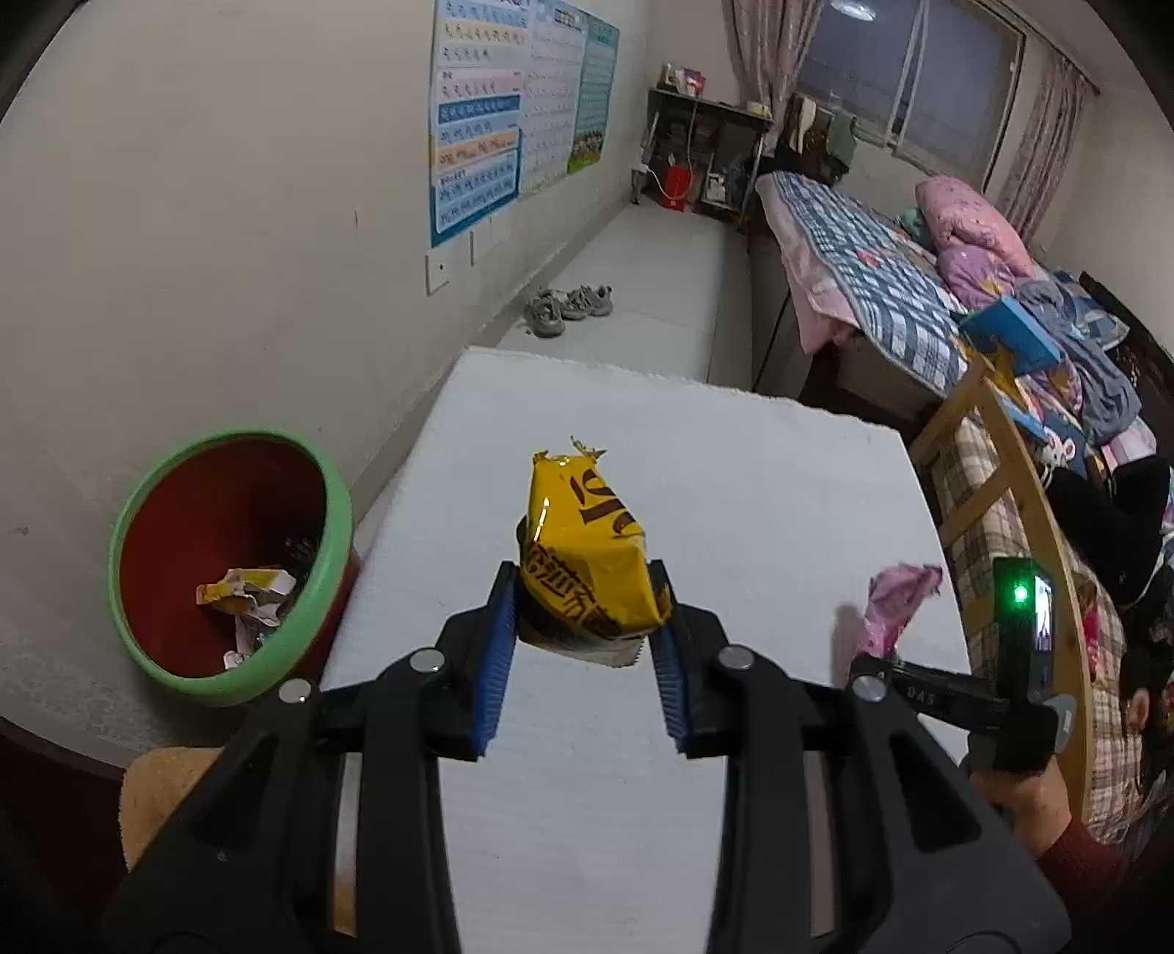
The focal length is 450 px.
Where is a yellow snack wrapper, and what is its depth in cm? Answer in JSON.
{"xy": [588, 601], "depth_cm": 10.3}
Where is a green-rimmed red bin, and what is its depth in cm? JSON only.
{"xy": [230, 501], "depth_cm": 35.5}
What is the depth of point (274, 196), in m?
0.373
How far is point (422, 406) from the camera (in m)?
0.953
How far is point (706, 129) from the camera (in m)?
2.082
